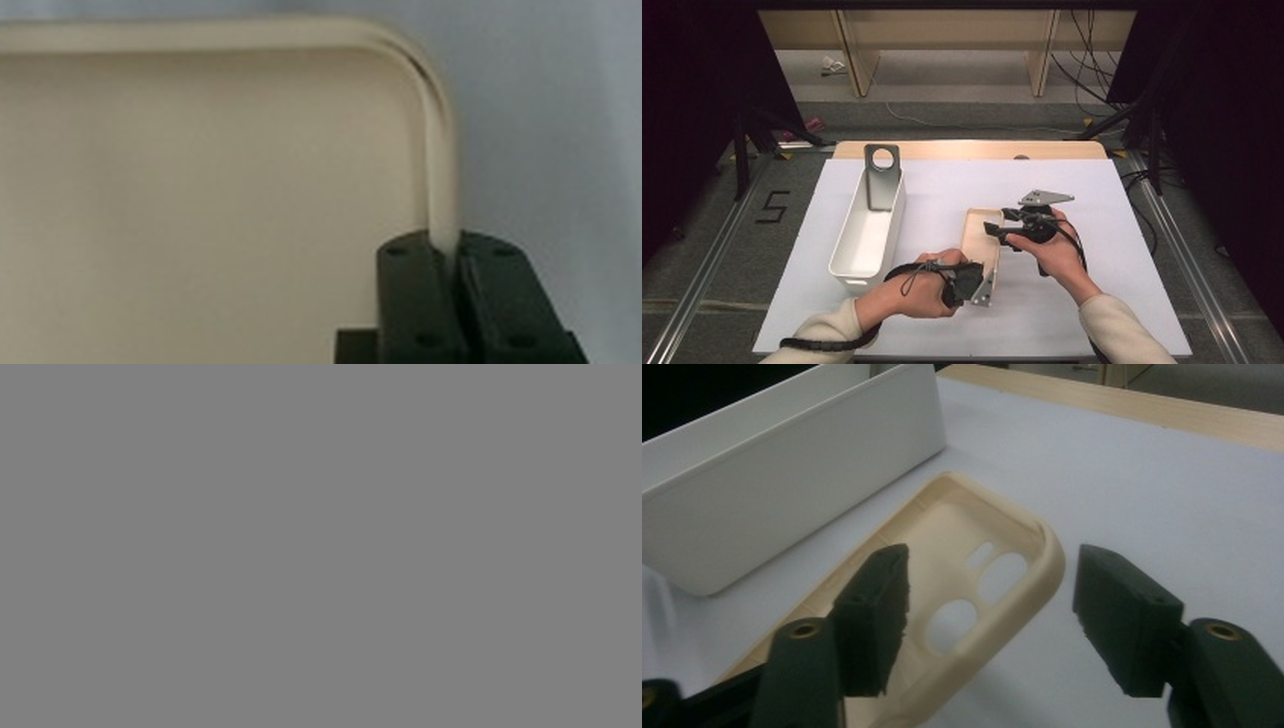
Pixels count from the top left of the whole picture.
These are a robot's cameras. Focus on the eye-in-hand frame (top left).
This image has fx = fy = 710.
deeper of the spot at pixel (434, 31) and the thin wall near (446, 198):
The spot at pixel (434, 31)
distance from camera to the spot at pixel (434, 254):
4.1 inches
3D dist the thin wall near (446, 198) to the spot at pixel (434, 31):
2.7 inches
